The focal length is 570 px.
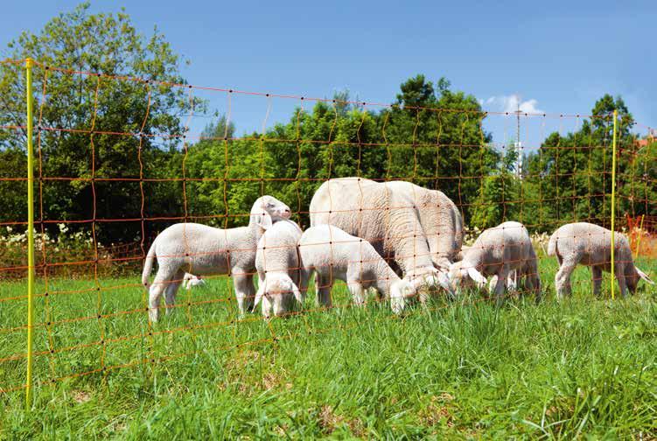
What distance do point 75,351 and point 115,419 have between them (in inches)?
60.5

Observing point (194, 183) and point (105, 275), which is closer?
point (105, 275)

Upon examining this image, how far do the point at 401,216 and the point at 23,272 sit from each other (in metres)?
11.5

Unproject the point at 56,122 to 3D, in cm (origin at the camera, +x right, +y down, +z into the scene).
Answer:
(-1206, -436, 2516)

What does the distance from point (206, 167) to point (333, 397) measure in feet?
103

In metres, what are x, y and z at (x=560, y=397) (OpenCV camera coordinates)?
(1.45, 1.11, 3.55)

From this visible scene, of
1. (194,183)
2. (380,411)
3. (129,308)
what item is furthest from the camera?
(194,183)

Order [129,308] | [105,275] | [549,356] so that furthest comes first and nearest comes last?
[105,275]
[129,308]
[549,356]

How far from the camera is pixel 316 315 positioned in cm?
571

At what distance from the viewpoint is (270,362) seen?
4727 mm

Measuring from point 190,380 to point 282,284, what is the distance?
1.92 m

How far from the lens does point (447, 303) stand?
6277 mm

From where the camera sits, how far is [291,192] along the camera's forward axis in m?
27.7

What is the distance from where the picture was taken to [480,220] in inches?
981

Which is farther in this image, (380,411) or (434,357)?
(434,357)

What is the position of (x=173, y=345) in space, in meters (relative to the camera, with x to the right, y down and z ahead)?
(-1.35, 1.09, 4.96)

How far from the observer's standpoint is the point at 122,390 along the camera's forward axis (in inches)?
166

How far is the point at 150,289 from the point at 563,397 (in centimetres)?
538

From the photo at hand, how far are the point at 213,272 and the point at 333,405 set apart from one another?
439 cm

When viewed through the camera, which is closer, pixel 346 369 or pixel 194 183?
pixel 346 369

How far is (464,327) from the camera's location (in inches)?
189

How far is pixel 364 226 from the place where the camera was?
828 cm

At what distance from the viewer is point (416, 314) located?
5559mm
